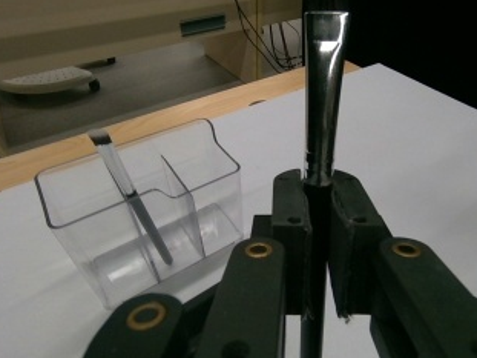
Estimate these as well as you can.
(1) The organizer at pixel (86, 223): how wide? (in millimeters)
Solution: roughly 129mm
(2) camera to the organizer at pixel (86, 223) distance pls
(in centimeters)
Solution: Estimated at 20.1cm.
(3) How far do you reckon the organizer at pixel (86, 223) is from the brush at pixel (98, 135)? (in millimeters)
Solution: It's about 61mm.
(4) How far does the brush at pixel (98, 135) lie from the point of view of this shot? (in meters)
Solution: 0.173m from the camera.
